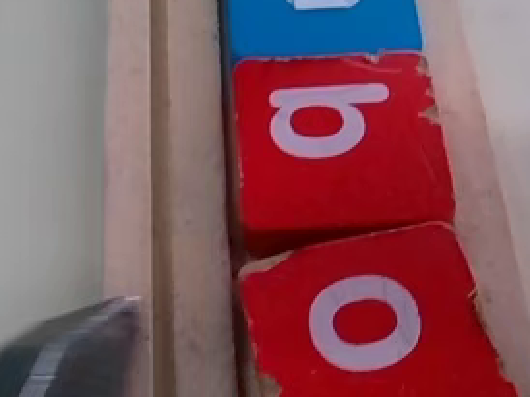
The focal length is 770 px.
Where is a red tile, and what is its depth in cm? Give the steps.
Pixel: (382, 378)
Opposite edges: (261, 379), (484, 332)
Span in the image = sqrt((484 - 261)^2 + (379 - 332)^2) = 228 px
Real span: about 2.8 cm
Distance = focal length * real span / span in the image = 770 * 2.8 / 228 = 9.5 cm
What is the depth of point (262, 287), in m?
0.10
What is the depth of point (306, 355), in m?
0.09
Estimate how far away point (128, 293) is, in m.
0.11
